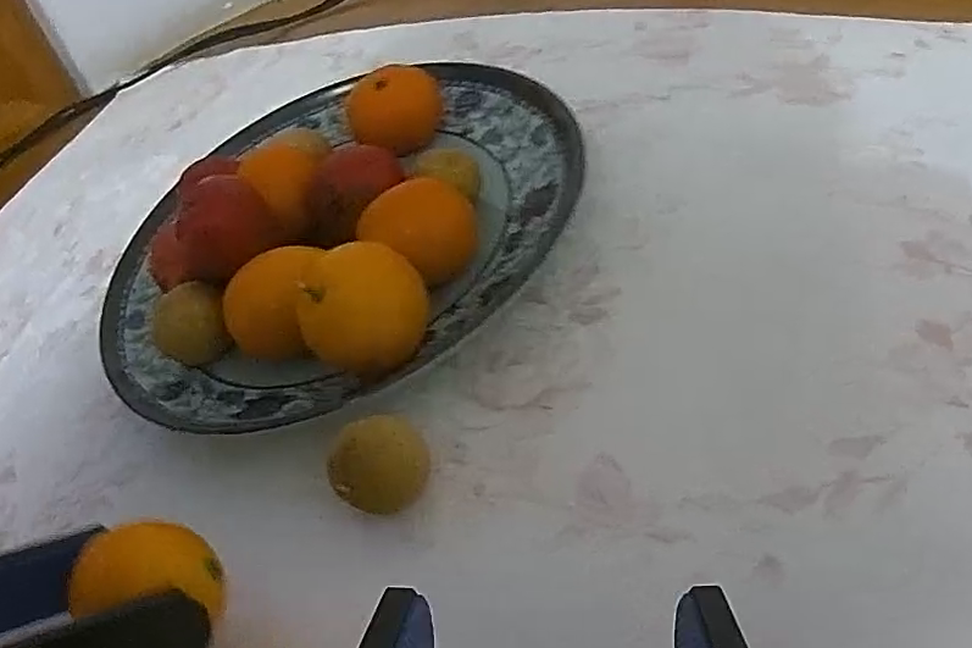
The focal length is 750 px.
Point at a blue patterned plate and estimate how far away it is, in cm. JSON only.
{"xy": [526, 143], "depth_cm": 24.4}
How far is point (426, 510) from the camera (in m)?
0.18
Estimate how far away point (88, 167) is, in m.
0.35
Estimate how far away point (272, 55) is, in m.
0.38
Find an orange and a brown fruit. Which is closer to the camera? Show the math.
Orange: at (423, 220), depth ≈ 19.7 cm
Brown fruit: at (349, 176), depth ≈ 21.9 cm
Depths: 19.7 < 21.9
Closer: orange
